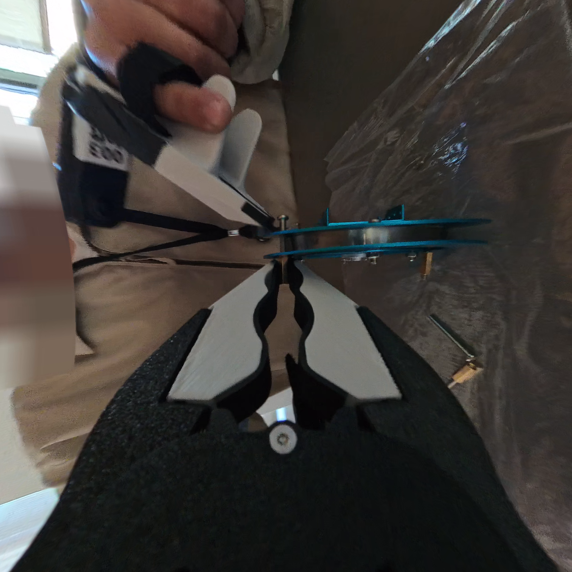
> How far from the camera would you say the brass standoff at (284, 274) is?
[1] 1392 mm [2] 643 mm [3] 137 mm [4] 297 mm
[3] 137 mm
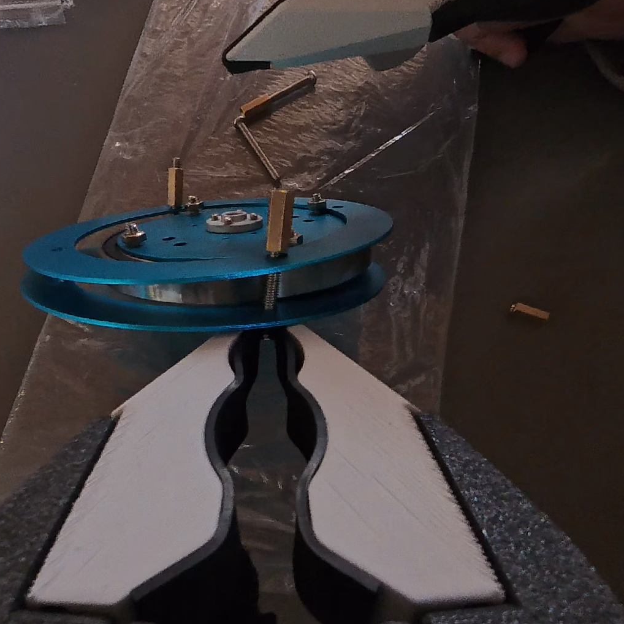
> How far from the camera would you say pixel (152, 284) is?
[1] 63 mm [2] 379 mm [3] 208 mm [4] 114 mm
[4] 114 mm
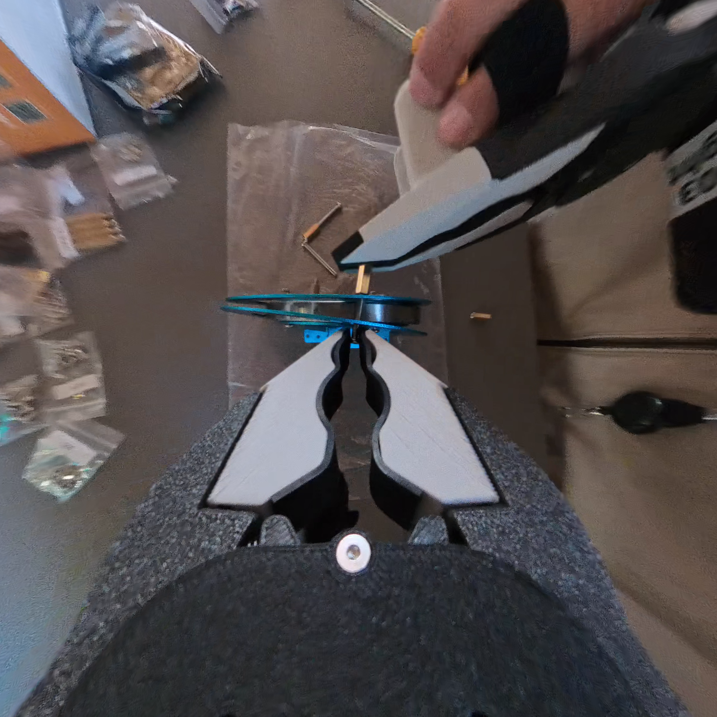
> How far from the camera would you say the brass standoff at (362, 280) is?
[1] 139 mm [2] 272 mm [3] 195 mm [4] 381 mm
[1] 139 mm
